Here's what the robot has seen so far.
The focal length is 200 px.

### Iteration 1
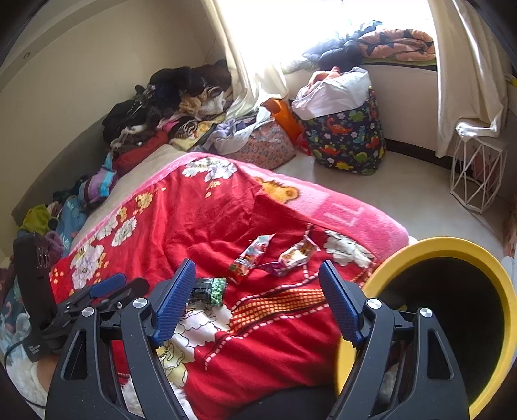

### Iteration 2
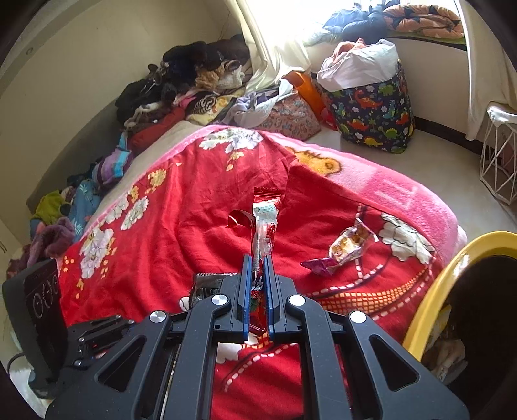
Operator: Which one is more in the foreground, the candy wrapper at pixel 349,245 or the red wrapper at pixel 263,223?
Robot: The red wrapper.
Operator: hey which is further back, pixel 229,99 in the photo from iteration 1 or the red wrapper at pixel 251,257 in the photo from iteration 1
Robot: Pixel 229,99 in the photo from iteration 1.
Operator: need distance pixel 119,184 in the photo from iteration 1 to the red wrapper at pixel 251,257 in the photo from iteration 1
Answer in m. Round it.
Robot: 1.29 m.
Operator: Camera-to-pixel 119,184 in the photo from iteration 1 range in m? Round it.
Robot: 1.12 m.
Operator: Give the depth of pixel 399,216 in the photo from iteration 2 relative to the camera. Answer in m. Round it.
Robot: 0.18 m.
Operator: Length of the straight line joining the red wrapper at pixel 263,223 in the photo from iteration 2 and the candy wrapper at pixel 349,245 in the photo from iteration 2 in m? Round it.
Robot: 0.11 m.
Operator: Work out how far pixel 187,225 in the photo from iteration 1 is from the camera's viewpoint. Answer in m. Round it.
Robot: 0.39 m.
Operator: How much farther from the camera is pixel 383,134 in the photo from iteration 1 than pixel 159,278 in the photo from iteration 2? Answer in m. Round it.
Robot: 0.87 m.
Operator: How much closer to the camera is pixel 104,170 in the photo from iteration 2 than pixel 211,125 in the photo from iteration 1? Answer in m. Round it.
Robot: 0.65 m.
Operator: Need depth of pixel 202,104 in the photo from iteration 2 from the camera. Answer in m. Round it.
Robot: 1.40 m.
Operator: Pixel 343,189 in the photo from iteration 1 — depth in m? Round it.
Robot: 1.08 m.
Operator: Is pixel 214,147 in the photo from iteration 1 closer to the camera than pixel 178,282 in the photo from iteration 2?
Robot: No.
